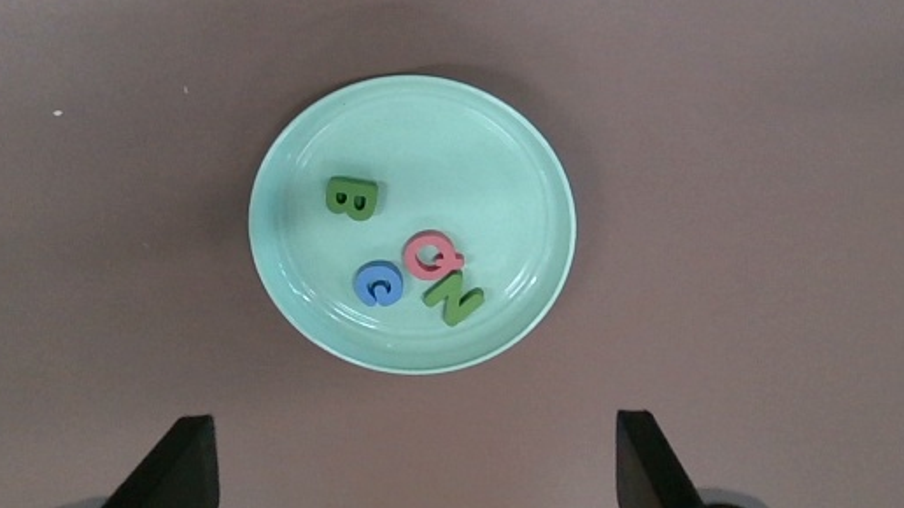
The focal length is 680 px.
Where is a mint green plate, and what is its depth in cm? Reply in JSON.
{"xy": [459, 165], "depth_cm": 42.0}
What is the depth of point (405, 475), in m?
0.508
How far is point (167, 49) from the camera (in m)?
0.399
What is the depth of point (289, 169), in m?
0.412
